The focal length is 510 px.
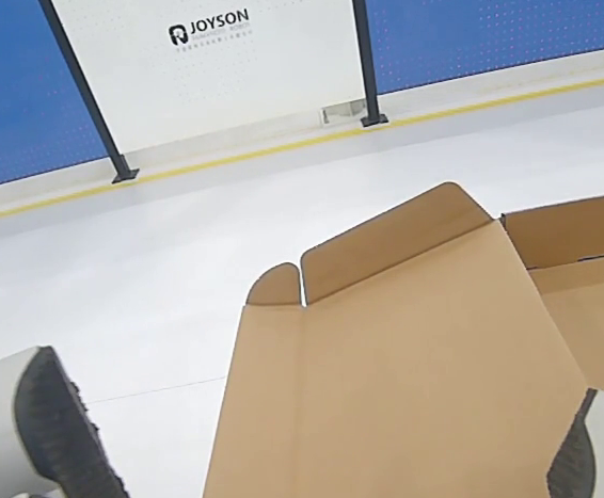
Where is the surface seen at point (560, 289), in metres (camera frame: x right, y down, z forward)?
(0.240, 0.035, 0.466)

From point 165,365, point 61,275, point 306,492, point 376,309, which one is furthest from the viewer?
point 61,275

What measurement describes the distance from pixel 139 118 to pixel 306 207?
1298 millimetres

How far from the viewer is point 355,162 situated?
241.5 centimetres

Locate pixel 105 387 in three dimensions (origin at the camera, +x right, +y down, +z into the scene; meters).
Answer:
(-0.572, 0.394, 1.444)

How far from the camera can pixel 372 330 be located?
43.7cm

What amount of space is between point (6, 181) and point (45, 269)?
1.206m

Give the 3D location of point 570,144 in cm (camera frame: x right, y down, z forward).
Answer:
(108.9, -42.4, 214.8)

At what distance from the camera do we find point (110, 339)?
164.1 cm

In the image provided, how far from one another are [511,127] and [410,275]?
2193mm

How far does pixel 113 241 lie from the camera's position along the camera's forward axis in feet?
7.407

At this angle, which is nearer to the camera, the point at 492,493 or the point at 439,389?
the point at 492,493

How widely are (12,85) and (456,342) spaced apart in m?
3.103

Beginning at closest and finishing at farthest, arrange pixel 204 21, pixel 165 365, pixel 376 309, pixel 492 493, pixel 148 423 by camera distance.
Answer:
pixel 492 493
pixel 376 309
pixel 148 423
pixel 165 365
pixel 204 21

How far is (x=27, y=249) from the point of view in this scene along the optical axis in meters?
2.416

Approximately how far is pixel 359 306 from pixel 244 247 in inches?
59.48

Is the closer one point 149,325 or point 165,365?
point 165,365

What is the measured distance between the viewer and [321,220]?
2014mm

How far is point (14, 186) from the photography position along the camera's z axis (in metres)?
3.119

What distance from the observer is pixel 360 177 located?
2.272 meters

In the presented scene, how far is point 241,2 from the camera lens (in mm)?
2672

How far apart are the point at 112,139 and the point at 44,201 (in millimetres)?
501

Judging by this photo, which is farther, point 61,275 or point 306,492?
point 61,275
